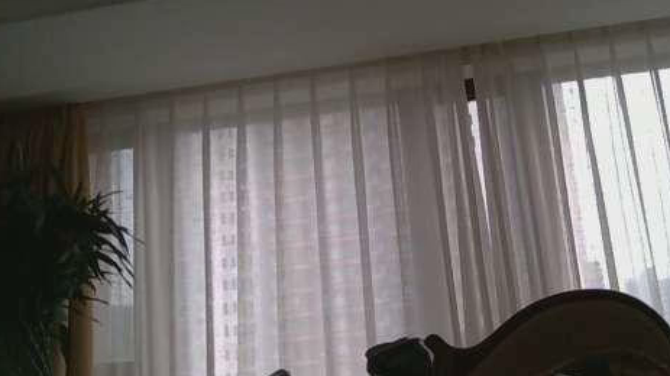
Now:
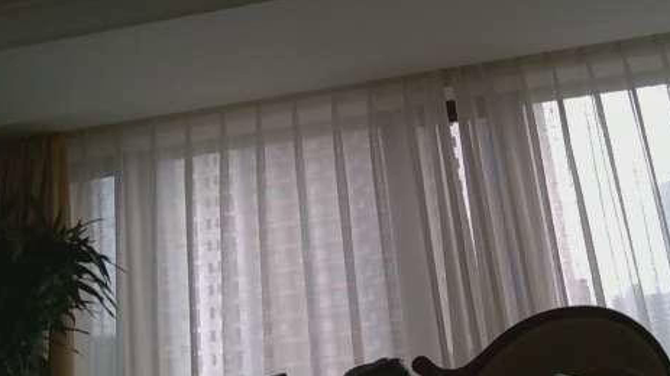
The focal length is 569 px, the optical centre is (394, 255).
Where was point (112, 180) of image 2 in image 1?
[130, 152]
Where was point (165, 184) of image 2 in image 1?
[183, 157]
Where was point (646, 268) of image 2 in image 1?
[661, 252]
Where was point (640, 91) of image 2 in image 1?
[662, 73]
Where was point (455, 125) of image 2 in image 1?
[472, 103]
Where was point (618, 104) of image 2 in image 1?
[639, 86]
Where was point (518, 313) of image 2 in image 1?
[531, 292]
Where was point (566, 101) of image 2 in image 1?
[587, 82]
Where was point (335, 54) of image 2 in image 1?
[354, 29]
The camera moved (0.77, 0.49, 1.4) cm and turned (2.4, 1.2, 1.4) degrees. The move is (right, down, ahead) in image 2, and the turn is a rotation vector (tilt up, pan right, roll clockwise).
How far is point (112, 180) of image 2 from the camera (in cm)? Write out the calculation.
Same point in image 1: (130, 152)
Lens distortion: small
Corrected for the turn = (130, 152) rotated by (-2.4, -1.2, -1.4) degrees = (115, 182)
Disparity in x = 115 - 112 = 3 px, too small to triangulate
Depth by eye: about 290.0 cm
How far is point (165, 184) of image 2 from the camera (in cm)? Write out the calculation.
Same point in image 1: (183, 157)
Lens distortion: small
Corrected for the turn = (183, 157) rotated by (-2.4, -1.2, -1.4) degrees = (169, 186)
Disparity in x = 169 - 165 = 4 px, too small to triangulate
Depth by eye: about 285.4 cm
